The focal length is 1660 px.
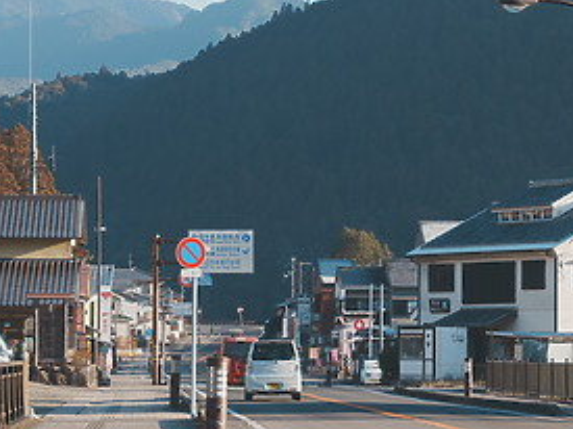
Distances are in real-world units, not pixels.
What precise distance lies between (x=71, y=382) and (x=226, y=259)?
26.7 m

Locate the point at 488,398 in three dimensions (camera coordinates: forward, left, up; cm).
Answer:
(4784, -582, -530)

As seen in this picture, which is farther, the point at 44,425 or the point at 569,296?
the point at 569,296

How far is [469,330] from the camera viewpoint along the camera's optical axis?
78472 mm

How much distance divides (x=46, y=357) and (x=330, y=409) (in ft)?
95.0

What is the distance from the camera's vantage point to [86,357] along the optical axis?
78.2 meters

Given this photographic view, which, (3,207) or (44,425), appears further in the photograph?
(3,207)

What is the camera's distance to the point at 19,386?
31928 millimetres

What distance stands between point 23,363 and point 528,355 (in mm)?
43224

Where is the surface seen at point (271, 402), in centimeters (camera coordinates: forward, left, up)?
(4755, 40, -534)

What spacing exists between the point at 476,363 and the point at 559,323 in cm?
505

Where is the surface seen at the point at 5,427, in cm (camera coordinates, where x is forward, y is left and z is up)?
(2772, 460, -349)

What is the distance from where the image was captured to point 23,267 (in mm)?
71846

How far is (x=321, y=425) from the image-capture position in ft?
104

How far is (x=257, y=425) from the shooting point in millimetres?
31933

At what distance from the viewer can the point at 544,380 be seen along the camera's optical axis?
162 feet

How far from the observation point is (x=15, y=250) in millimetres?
73727

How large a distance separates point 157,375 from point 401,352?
14256mm

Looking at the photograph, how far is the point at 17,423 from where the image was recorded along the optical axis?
3065 centimetres

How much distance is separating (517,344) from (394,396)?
20.6 m
